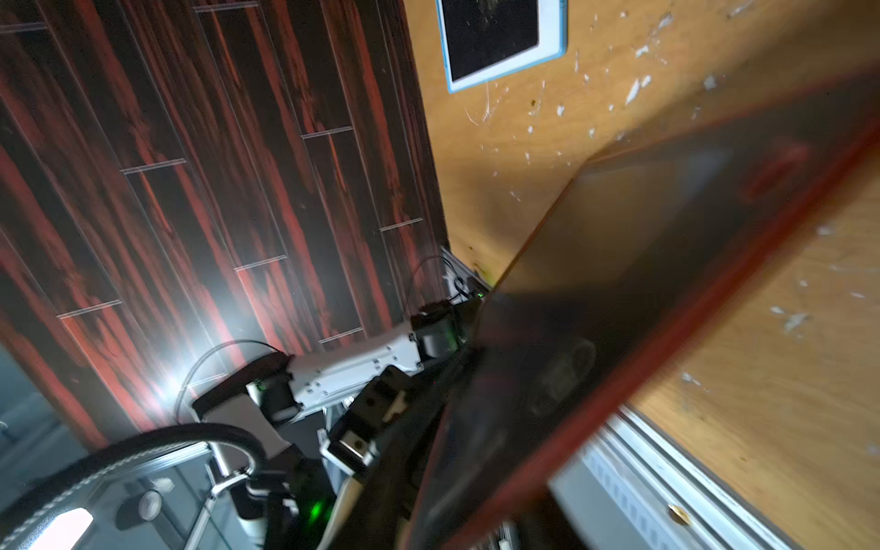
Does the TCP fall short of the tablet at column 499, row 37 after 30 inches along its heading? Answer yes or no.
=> No.
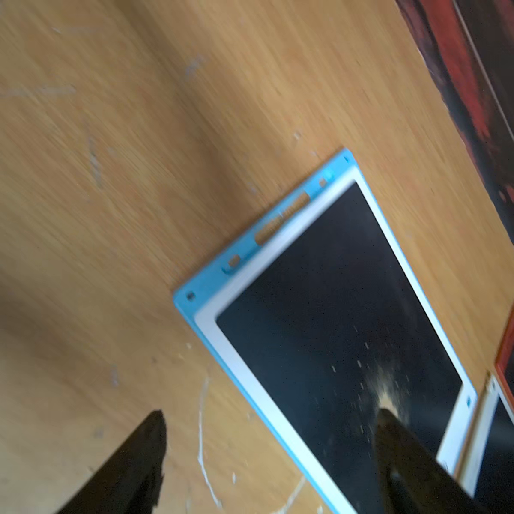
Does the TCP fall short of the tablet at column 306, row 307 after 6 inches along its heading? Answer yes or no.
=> No.
